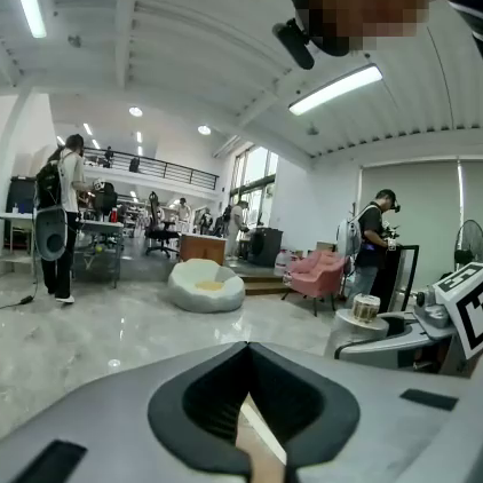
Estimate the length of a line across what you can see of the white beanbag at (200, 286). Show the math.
Real size: about 86.7 cm
Opposite edges: (168, 286), (243, 286)
Apparent size = 243 - 168 = 75 px
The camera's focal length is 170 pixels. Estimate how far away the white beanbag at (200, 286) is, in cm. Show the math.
Depth = focal length * real size / apparent size = 170 * 86.7 / 75 = 196.5 cm
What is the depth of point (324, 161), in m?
3.33
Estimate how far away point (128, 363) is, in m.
0.82
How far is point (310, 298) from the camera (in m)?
2.86
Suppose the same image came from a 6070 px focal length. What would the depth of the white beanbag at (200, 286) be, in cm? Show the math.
Depth = focal length * real size / apparent size = 6070 * 86.7 / 75 = 7016.9 cm
